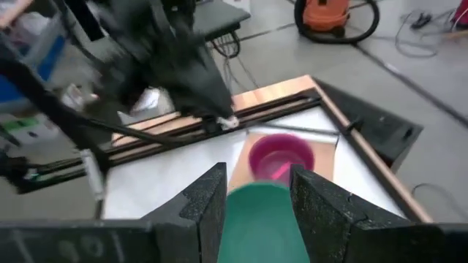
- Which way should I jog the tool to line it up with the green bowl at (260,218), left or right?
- right
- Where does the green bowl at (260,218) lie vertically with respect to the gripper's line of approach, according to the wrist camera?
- down: 192 mm
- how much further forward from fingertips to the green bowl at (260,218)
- roughly 195 mm
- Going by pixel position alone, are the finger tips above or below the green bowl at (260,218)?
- above
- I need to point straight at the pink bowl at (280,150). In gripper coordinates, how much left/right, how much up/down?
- right: 79 mm / down: 149 mm
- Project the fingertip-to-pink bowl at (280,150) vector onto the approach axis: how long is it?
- roughly 347 mm
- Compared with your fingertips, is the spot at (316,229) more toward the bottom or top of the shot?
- bottom
